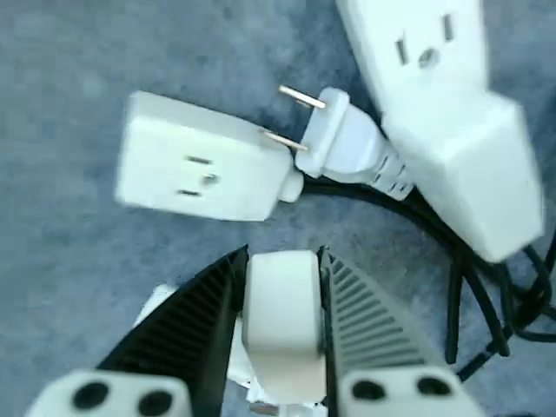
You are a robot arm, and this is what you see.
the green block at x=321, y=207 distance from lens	no green block visible
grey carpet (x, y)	x=79, y=260
